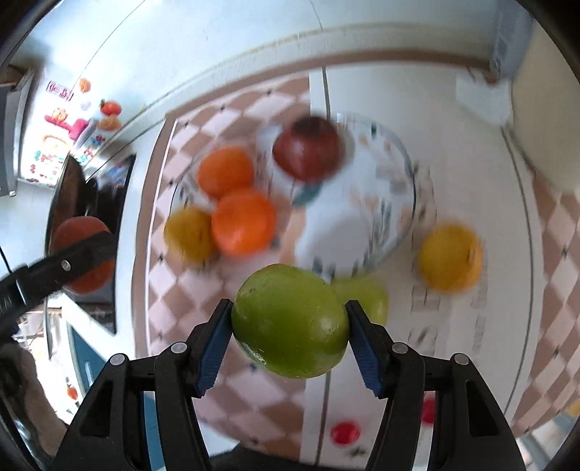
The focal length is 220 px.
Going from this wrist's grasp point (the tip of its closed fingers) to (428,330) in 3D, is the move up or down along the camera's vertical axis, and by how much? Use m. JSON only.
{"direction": "down", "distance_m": 0.040}

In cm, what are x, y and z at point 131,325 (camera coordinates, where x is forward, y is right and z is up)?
(31.3, -28.4, -14.5)

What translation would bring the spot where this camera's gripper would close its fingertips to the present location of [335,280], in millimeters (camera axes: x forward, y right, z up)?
(38, 35, 10)

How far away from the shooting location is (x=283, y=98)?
10.16 inches

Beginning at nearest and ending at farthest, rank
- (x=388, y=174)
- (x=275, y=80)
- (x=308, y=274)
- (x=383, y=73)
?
(x=308, y=274) → (x=388, y=174) → (x=383, y=73) → (x=275, y=80)

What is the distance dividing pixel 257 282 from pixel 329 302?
0.032 m

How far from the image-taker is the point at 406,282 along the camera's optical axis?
0.178 metres

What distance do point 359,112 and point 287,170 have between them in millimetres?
127

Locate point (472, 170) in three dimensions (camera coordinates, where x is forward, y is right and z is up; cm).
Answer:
(16.2, 19.0, 7.8)

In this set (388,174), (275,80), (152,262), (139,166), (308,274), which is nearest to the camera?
(308,274)

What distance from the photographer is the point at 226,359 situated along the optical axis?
0.232 meters

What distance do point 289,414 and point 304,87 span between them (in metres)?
0.406

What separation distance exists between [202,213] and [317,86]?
22.2 centimetres

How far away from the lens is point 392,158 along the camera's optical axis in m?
0.176

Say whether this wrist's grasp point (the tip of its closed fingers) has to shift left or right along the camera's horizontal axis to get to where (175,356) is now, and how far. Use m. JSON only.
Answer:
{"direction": "left", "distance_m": 0.041}

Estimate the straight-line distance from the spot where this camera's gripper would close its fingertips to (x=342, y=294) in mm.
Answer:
45

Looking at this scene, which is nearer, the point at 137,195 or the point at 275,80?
the point at 275,80

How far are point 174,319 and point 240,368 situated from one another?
120 mm

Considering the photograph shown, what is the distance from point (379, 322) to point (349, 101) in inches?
9.56

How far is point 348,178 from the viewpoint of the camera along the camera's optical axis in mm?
203

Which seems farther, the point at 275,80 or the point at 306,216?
the point at 275,80

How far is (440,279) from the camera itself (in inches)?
5.23

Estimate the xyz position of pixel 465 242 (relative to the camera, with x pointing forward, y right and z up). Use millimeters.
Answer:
(118, 121, 2)

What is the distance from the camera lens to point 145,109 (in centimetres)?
34.1

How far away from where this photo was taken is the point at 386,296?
15.0 cm

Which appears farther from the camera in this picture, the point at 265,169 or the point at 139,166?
the point at 139,166

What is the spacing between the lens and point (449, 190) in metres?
0.171
